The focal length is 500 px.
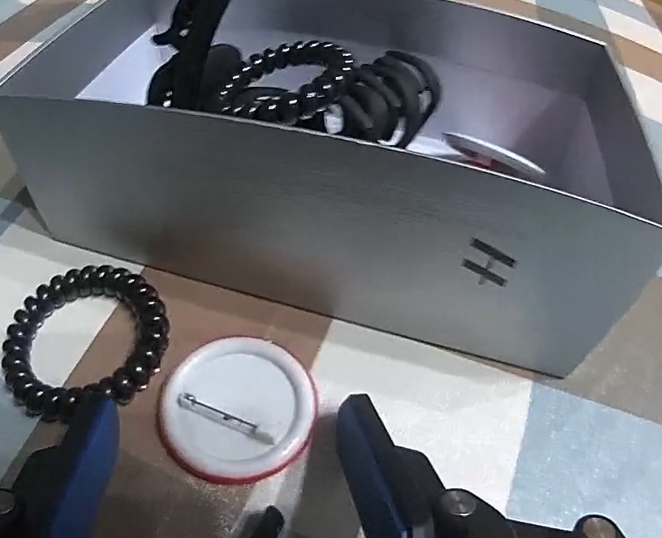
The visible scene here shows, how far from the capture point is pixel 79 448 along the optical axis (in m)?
0.085

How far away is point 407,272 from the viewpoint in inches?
4.87

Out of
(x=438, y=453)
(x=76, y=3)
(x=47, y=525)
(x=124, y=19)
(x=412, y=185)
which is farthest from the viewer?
(x=76, y=3)

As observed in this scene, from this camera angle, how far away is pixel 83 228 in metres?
0.148

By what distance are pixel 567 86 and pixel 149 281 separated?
0.541ft

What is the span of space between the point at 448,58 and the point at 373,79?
0.042m

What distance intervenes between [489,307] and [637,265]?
4.1cm

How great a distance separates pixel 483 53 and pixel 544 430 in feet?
0.417

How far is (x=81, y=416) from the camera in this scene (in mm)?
95

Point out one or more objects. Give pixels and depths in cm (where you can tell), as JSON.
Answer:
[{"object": "box", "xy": [298, 230], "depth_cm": 12.2}, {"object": "coil tie", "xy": [88, 340]}]

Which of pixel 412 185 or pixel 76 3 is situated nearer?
pixel 412 185

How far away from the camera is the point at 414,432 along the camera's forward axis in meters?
0.128

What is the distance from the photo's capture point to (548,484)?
4.73 inches

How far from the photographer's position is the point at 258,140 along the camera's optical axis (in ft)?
0.339

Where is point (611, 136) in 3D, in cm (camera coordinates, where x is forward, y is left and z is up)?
(13.7, -9.1, 4.1)

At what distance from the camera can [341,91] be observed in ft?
0.453

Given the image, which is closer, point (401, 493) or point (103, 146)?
point (401, 493)

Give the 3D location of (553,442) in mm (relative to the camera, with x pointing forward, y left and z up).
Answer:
(128, -66, -48)
